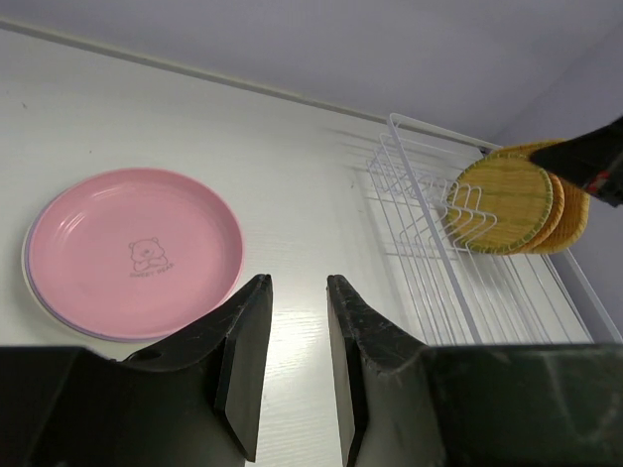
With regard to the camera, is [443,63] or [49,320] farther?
[443,63]

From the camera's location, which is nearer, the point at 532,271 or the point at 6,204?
the point at 6,204

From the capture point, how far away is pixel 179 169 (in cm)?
51.1

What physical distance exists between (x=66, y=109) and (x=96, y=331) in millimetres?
309

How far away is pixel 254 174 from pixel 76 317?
1.007 ft

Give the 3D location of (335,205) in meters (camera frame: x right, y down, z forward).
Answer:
(0.038, -0.043, 0.611)

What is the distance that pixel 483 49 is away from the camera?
775mm

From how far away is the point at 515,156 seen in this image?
65.7 centimetres

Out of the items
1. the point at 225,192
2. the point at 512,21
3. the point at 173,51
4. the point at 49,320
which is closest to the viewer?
the point at 49,320

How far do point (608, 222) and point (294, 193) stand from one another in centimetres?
64.9

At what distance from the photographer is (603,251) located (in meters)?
0.772

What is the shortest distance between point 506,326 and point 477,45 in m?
0.542

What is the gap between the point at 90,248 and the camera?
1.267 ft

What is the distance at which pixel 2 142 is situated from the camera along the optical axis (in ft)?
1.383

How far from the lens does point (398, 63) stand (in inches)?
30.17

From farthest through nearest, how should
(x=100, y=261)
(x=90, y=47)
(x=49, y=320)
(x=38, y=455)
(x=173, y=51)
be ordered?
1. (x=173, y=51)
2. (x=90, y=47)
3. (x=100, y=261)
4. (x=49, y=320)
5. (x=38, y=455)

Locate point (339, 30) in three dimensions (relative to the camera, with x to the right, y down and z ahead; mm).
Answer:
(50, -358, 684)

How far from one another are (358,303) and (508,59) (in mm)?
892

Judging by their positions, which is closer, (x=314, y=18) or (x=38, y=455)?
(x=38, y=455)

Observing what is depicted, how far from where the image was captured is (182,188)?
0.456 metres

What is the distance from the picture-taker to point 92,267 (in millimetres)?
377

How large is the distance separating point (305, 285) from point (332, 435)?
17.6 centimetres

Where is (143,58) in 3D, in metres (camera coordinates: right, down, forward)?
(-0.272, -0.283, 0.628)
